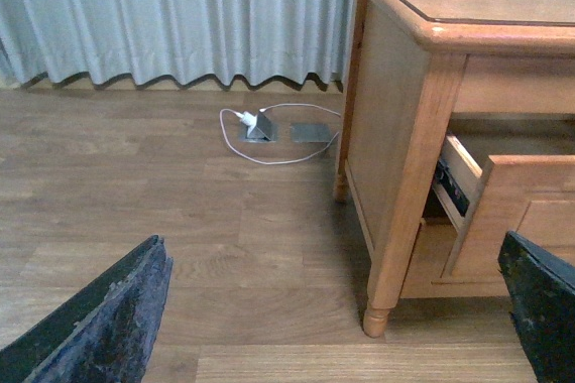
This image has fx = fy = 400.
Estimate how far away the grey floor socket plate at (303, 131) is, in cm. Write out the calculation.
Actual size ≈ 12.2 cm
Edges: (291, 133), (330, 133)
Size in the image = 330 - 291 = 39 px
Depth = focal length · actual size / size in the image = 400 · 12.2 / 39 = 125.1 cm
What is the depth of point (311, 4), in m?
1.37
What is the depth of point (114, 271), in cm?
8.1
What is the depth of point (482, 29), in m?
0.35
